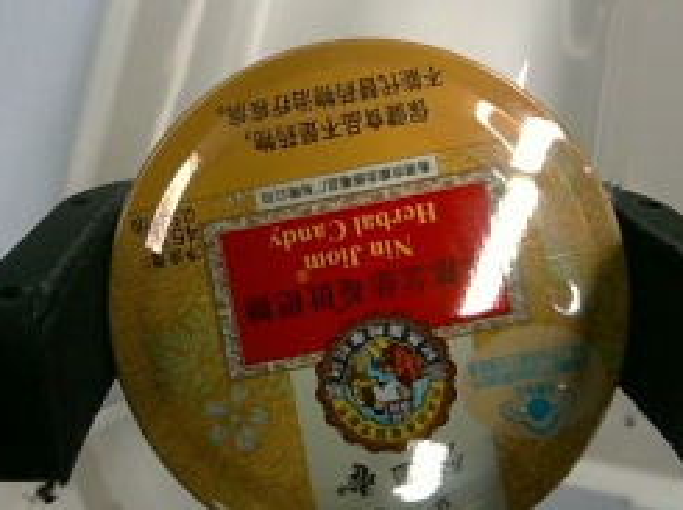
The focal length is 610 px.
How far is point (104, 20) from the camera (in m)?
0.268
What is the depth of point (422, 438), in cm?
7.8
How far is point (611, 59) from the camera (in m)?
0.263
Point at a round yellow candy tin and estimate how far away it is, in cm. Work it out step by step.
Location: (369, 305)
Edge pixels: (112, 275), (623, 275)
Apparent span = 623 − 112 = 511 px
Real span ≈ 6.7 cm
Distance = focal length × real span ÷ apparent span = 610 × 6.7 ÷ 511 = 8.0 cm
